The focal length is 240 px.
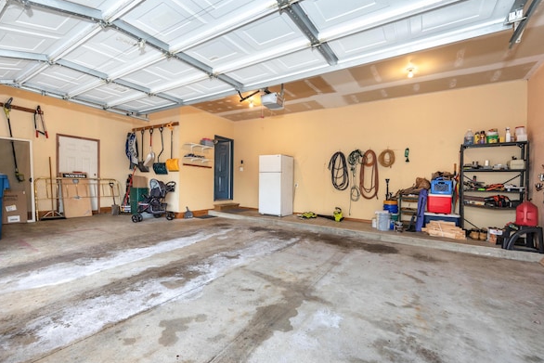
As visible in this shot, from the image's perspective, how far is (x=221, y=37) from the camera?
2.68 m

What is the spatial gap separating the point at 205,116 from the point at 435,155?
6.37 meters

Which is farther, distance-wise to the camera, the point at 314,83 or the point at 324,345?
the point at 314,83

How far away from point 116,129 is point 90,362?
775 centimetres

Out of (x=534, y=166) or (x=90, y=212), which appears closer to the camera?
(x=534, y=166)

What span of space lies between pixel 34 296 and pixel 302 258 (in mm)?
3101

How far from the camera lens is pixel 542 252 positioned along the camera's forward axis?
12.8 ft

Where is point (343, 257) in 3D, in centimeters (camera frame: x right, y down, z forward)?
(109, 118, 383)

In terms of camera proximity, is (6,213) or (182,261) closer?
(182,261)

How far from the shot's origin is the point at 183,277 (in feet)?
9.37

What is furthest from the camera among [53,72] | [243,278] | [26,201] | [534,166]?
[26,201]

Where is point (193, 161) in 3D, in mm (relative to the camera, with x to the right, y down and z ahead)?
(-2381, -621, 7207)

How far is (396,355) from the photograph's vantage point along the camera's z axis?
171 centimetres

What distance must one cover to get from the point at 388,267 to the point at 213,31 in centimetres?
371

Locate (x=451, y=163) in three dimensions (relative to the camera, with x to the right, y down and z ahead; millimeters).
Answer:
(4074, -408, 5663)

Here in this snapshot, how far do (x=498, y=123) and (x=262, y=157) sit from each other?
17.9 ft

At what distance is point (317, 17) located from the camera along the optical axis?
237 centimetres

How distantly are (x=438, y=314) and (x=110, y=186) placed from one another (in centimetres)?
842

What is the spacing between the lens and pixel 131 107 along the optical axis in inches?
205

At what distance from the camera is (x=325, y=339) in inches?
72.3

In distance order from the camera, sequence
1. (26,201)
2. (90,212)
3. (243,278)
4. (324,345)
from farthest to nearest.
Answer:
(90,212) → (26,201) → (243,278) → (324,345)

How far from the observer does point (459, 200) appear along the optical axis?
17.9 feet

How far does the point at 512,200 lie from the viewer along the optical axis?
504 centimetres
